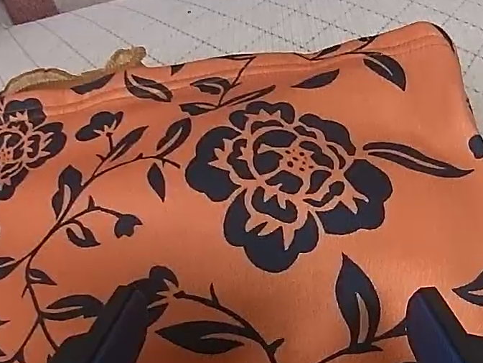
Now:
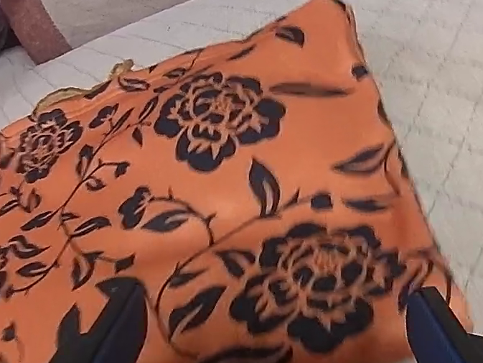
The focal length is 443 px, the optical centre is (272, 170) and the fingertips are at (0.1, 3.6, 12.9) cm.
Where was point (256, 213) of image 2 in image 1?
[345, 343]
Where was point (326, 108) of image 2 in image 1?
[439, 193]
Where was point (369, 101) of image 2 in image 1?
out of view
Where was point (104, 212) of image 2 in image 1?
[96, 290]
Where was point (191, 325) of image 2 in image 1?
out of view
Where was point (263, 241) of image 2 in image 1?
out of view
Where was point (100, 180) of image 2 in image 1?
[90, 231]
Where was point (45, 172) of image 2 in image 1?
[8, 192]
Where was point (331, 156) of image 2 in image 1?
[447, 269]
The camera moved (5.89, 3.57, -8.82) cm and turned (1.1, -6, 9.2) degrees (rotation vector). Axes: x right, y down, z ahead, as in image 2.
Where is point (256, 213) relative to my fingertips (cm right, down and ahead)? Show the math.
In image 1: (345, 343)
Lens distortion: large, but it has little effect on this depth
Corrected for the turn = (345, 343) rotated by (-1.1, 6, -9.2) degrees = (423, 339)
Shift in x = 423 − 256 = 167 px
Pixels from centre = 423 − 272 = 151 px
Depth = (focal length × move right − pixels from centre × move ahead) ÷ shift = (443 × 5.89 − 151 × (-8.82)) ÷ 167 = (2609.27 − (-1331.82)) ÷ 167 = 3941.09 ÷ 167 = 23.6 cm
Right of the camera = (x − centre x) × depth ÷ focal length = (256 − 272) × 23.6 ÷ 443 = -0.9 cm
Down from the camera = (y − centre y) × depth ÷ focal length = (213 − 170) × 23.6 ÷ 443 = 2.3 cm
From the fingertips = (right, down, depth) − fingertips = (-0.9, 2.3, 23.6) − (0.1, 3.6, 12.9) = (-1.0, -1.3, 10.7) cm
Would closing now pinch that exact spot? no
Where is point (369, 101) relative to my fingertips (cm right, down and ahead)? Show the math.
In image 1: out of view, so can't triangulate
Estimated depth ≈ 25.4 cm
Right of the camera ≈ 5.8 cm
Down from the camera ≈ -4.0 cm
From the fingertips = (right, down, depth) − fingertips = (5.8, -4.0, 25.4) − (0.1, 3.6, 12.9) = (5.7, -7.6, 12.5) cm
Would closing now pinch that exact spot? no
